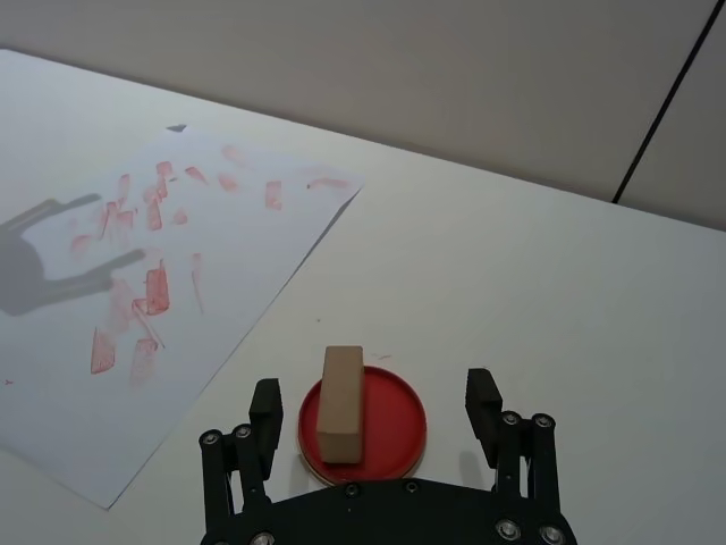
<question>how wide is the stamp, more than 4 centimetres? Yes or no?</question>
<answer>no</answer>
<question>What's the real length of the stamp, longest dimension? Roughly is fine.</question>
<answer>6 centimetres</answer>
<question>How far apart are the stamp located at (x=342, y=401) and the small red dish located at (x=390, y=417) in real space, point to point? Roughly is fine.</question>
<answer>4 centimetres</answer>
